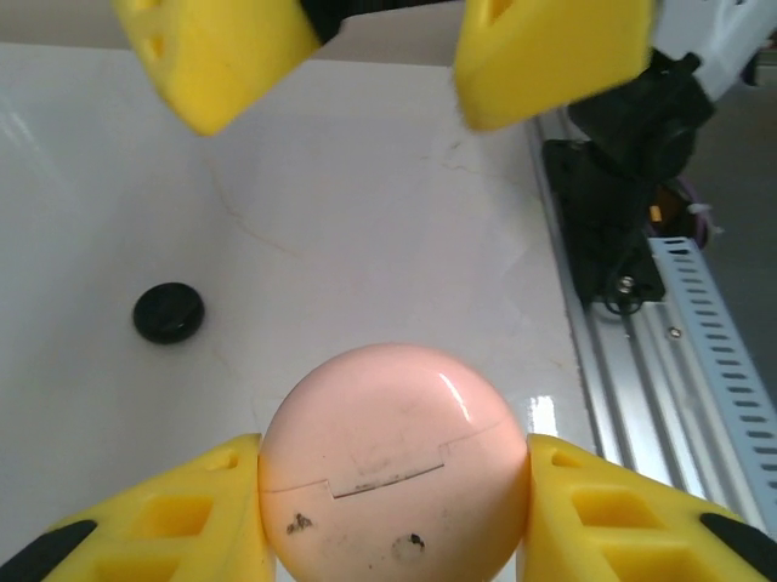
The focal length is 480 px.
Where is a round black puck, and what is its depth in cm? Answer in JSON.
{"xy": [168, 311], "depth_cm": 34.0}
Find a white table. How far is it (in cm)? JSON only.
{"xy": [401, 232], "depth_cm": 42.0}
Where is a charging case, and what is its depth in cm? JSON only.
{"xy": [395, 455], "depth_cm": 7.8}
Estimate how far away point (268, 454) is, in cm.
8.1
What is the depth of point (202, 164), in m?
0.46
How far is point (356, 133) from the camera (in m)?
0.50
